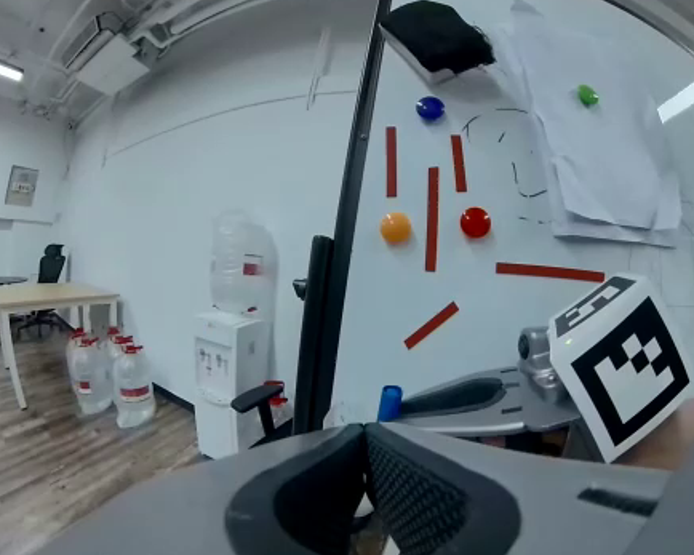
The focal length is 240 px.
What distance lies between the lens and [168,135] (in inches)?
63.92

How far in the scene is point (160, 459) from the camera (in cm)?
101.7

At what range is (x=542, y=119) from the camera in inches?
7.71

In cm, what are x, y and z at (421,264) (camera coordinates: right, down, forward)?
(7.2, -1.3, 22.8)

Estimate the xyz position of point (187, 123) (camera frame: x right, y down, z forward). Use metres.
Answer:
(-1.227, -1.215, 1.562)

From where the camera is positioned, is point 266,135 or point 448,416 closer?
point 448,416

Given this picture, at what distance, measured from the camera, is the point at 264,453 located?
0.235 ft

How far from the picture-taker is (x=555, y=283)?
194 millimetres

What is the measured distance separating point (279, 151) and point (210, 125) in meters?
0.71

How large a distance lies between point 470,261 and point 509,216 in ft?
0.20

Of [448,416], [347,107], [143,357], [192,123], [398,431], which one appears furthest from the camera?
[192,123]

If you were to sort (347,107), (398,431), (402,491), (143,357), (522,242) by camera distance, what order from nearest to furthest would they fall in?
(402,491) → (398,431) → (522,242) → (347,107) → (143,357)

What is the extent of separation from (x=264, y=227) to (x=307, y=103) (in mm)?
790

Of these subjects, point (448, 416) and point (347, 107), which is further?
point (347, 107)

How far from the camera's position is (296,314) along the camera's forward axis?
1223 mm

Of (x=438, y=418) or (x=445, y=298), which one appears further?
(x=445, y=298)

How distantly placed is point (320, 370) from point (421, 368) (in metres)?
0.11

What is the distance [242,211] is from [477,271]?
1195 mm

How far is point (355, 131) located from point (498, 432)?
0.29 metres

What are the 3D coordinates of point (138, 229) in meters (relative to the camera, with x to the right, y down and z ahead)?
(-1.705, -0.434, 1.652)

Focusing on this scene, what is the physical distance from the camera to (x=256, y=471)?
60 mm

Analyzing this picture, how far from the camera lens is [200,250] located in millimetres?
1423

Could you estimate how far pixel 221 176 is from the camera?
1411 millimetres
